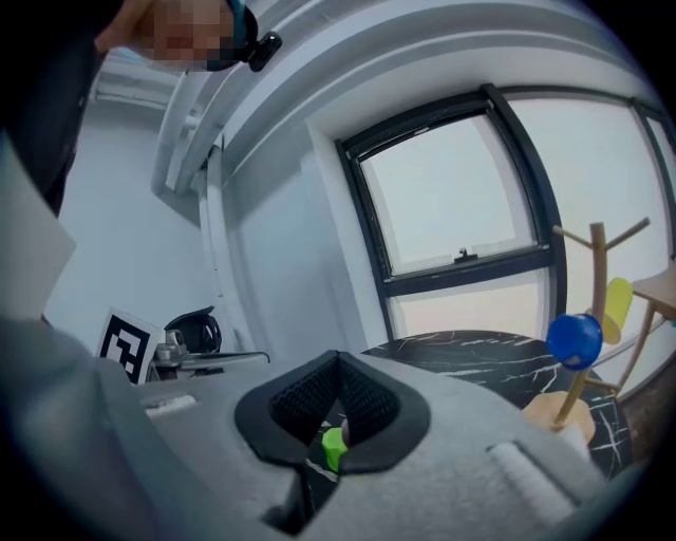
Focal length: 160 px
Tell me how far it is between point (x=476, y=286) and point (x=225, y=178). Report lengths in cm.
179.2 cm
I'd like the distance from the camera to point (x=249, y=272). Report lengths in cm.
98.4 cm
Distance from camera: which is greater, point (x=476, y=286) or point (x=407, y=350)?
point (x=476, y=286)
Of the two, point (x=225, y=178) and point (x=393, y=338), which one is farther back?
point (x=225, y=178)
